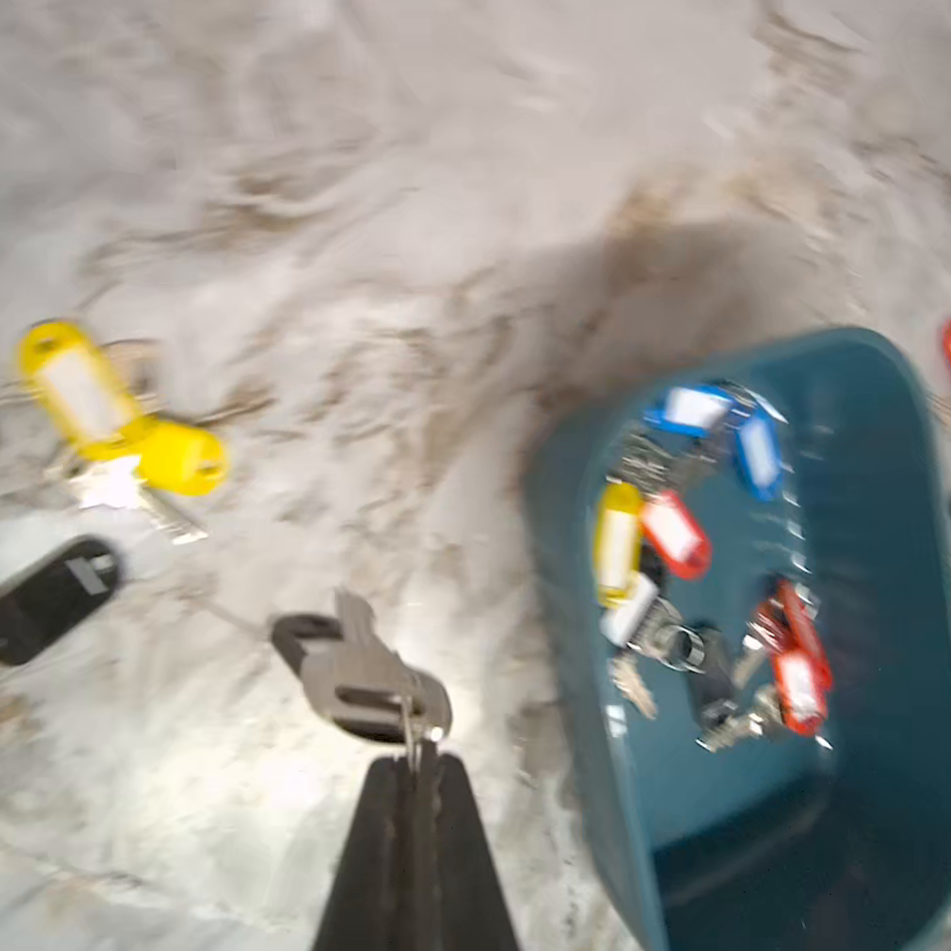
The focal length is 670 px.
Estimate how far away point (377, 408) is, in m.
0.260
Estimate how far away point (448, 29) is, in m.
0.263
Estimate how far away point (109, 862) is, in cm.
23.7
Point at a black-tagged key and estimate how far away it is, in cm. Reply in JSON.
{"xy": [49, 601], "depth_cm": 22.4}
